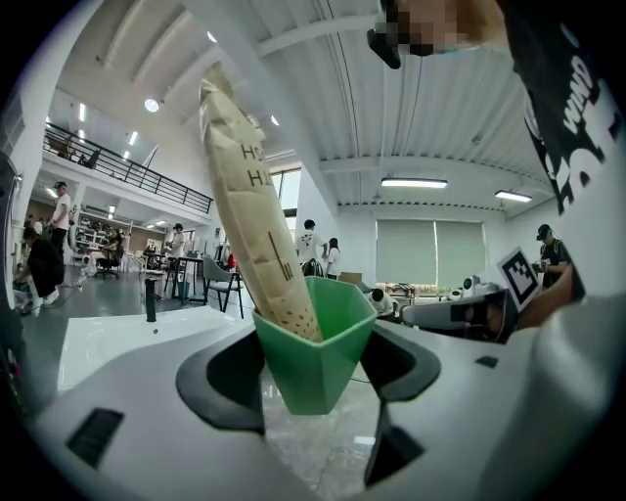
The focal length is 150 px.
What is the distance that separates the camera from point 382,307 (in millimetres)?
2450

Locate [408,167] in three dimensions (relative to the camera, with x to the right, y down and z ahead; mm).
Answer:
(1525, -1309, 1939)

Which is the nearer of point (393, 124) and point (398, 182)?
point (393, 124)

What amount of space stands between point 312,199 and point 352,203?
4.270 feet

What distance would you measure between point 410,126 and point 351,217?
279.2cm

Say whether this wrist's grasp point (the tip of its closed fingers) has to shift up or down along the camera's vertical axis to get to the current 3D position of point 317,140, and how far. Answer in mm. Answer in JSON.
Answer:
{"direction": "up", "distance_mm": 1668}

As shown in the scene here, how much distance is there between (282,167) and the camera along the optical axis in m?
5.159

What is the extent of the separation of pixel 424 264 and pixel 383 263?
1130mm

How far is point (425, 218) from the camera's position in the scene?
3430 mm

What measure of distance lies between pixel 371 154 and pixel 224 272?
2694 mm

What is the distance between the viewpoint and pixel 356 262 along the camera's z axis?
3.891 metres

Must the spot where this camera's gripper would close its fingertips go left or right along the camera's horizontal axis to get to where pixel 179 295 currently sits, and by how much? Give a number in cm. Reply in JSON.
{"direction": "left", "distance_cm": 224.7}

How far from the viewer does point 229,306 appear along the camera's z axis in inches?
84.91

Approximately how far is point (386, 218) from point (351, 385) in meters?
4.157

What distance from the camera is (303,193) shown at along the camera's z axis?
4.664 metres

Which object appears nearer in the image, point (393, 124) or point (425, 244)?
point (393, 124)

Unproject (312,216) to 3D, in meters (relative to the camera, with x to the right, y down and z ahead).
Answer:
(-0.009, -1.007, 4.440)

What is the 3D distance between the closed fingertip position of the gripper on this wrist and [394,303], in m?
2.913

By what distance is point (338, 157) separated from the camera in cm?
220.6

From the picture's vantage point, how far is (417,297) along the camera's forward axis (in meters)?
3.307

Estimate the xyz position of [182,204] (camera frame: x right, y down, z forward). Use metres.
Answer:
(-5.018, -1.722, 4.466)

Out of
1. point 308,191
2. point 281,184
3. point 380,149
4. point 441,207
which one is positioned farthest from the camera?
point 281,184

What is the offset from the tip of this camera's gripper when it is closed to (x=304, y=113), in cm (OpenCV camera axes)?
(-10.7, -173.4, 131.8)

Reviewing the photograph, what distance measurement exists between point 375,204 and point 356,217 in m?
0.638

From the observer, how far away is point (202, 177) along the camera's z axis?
5246 millimetres

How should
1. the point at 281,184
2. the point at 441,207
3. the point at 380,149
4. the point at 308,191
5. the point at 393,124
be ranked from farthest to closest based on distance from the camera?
1. the point at 281,184
2. the point at 308,191
3. the point at 441,207
4. the point at 380,149
5. the point at 393,124

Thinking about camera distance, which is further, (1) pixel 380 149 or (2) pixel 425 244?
(2) pixel 425 244
